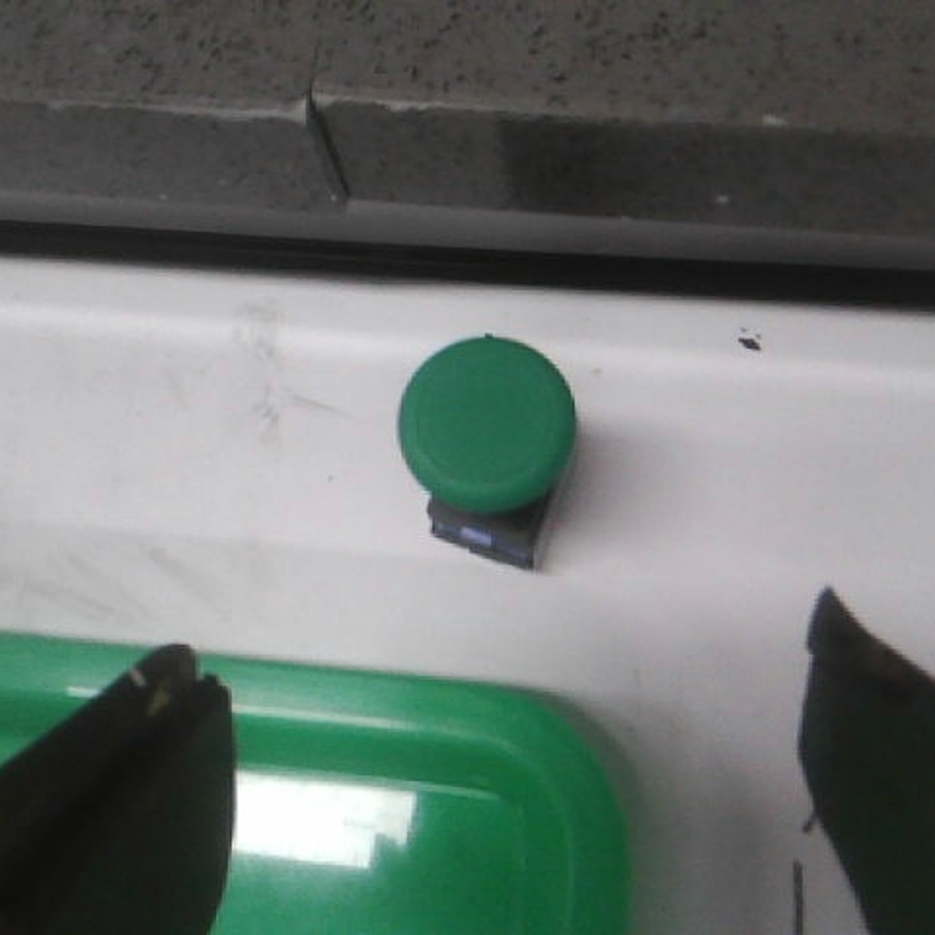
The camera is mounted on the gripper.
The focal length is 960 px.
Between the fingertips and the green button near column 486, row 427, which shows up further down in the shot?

The fingertips.

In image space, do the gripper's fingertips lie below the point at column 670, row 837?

No.

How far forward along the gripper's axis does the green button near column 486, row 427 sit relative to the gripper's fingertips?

Approximately 3.7 inches.

